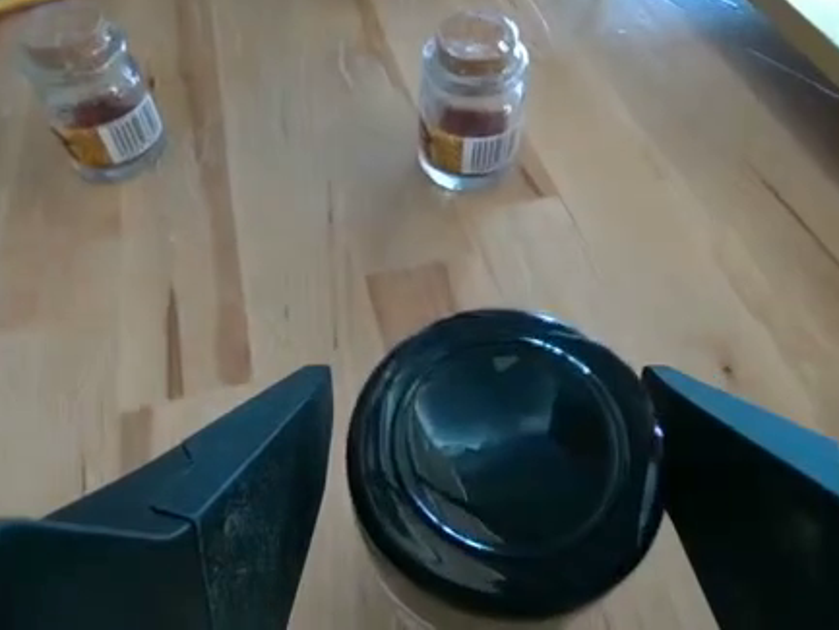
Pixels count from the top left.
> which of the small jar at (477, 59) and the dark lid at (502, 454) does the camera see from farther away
Farther: the small jar
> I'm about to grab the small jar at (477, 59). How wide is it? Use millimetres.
Just about 39 mm.
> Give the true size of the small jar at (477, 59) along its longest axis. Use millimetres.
That's around 66 mm.
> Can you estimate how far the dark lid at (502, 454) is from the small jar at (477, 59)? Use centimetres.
I'd say 17.0 cm.
